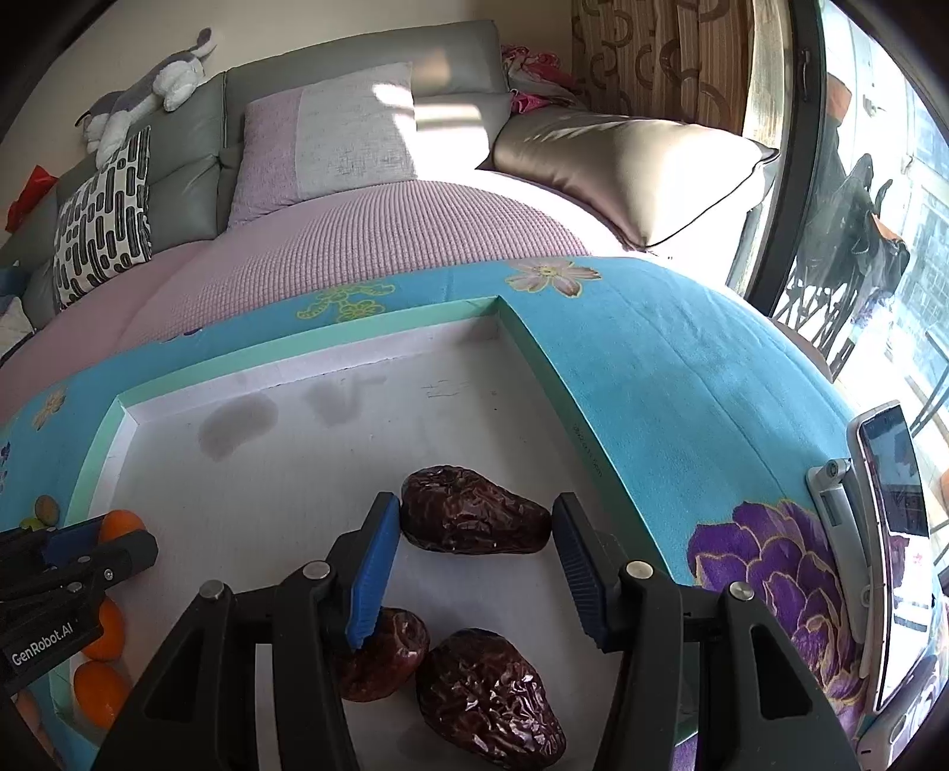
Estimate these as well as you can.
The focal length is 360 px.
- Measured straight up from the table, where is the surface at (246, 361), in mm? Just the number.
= 19
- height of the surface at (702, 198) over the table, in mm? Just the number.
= 64
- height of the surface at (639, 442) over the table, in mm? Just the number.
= 0
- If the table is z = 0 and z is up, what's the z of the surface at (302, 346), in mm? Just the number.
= 19
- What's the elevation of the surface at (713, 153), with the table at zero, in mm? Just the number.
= 129
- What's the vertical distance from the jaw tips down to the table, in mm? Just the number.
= 16
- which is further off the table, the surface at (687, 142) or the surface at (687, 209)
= surface at (687, 142)
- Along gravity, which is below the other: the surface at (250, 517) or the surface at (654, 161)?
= surface at (250, 517)
